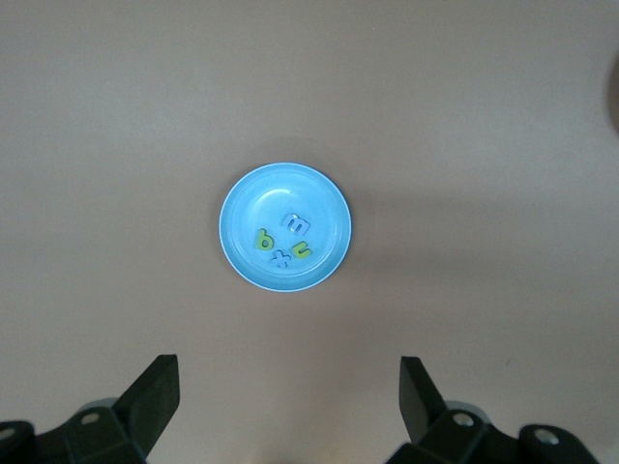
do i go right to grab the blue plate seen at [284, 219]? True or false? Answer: false
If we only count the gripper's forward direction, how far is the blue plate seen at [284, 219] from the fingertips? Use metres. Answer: 0.428 metres
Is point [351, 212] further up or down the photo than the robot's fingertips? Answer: up
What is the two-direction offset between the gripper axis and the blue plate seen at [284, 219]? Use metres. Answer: 0.034 metres left; 0.050 metres up
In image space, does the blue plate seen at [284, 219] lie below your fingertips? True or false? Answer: false
